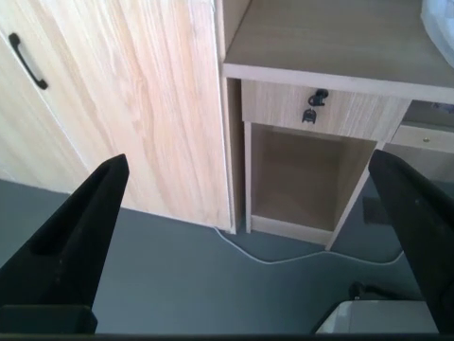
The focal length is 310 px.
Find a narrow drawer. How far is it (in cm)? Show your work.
Location: (357, 115)
Opposite edges: (243, 101), (400, 121)
Size in pixels = √((400 - 243)² + (121 - 101)²) = 158 px
Physical size ≈ 29.6 cm
Depth = focal length × physical size / size in pixels = 310 × 29.6 / 158 = 58.1 cm
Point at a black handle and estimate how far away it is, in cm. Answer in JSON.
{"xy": [13, 38], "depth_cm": 58.5}
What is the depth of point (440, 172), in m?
1.21
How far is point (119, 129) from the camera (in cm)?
73.2
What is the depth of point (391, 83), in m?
0.51
